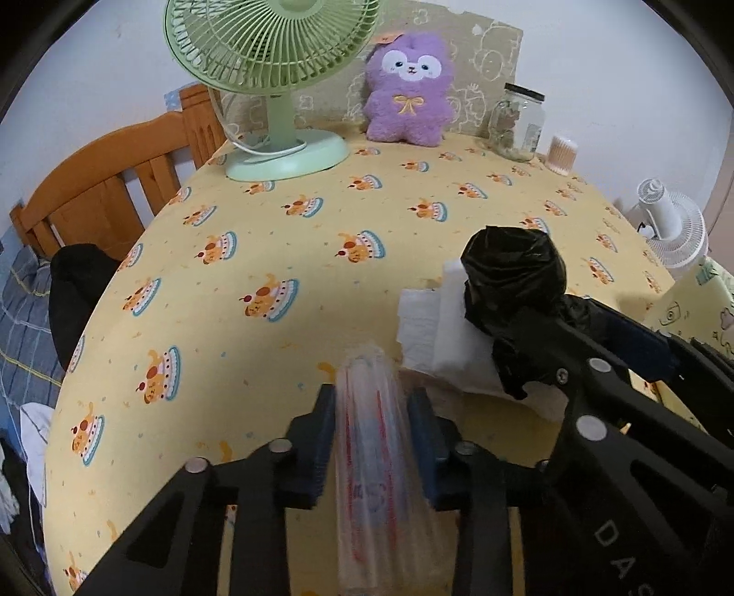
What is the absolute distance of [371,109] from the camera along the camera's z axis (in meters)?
0.345

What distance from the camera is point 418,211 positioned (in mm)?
241

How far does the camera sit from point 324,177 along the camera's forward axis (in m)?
0.285

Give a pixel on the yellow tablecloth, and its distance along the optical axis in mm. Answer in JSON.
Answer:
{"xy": [275, 239], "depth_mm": 210}

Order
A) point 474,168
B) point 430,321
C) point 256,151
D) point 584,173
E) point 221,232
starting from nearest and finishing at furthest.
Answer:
1. point 430,321
2. point 221,232
3. point 256,151
4. point 474,168
5. point 584,173

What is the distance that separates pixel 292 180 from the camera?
0.282 meters

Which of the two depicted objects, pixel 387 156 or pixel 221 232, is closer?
pixel 221 232

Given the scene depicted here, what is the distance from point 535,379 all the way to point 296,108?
55.0cm

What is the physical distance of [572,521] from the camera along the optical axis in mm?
35

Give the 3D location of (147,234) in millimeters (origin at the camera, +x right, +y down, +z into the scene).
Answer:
(-239, -94, 224)

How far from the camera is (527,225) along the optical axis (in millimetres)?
244

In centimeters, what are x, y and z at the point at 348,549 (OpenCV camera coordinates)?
(-0.7, 7.2, 6.7)

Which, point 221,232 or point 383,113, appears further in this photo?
point 383,113

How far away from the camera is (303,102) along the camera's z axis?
0.391m

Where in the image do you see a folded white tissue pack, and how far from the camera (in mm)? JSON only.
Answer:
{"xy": [431, 330], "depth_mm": 139}

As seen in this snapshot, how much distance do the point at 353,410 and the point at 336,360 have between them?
48 mm

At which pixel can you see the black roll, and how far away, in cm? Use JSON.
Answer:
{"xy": [514, 271], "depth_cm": 9.0}

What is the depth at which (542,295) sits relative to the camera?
0.087 metres

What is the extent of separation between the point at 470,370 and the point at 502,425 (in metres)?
0.038

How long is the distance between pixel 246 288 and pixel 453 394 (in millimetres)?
144
